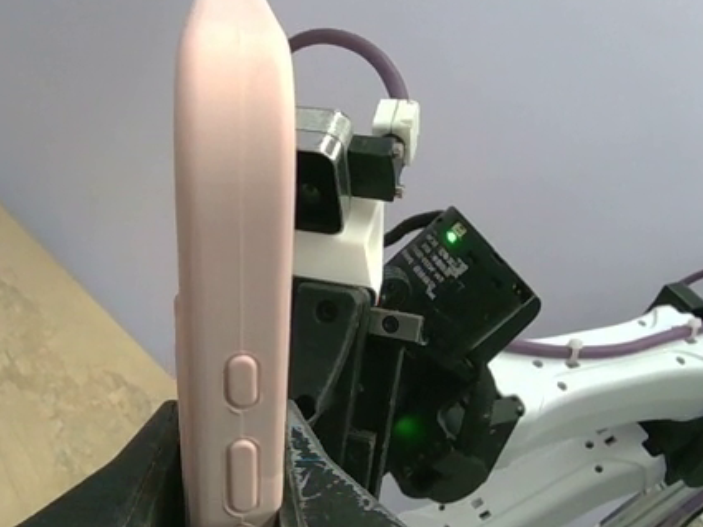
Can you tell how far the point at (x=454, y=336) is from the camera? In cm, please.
32.3 cm.

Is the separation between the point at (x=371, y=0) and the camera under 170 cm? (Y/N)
Y.

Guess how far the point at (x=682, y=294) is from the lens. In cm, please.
51.0 cm.

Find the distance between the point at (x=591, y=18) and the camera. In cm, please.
73.0 cm.

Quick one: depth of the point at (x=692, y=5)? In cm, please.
72.3 cm.

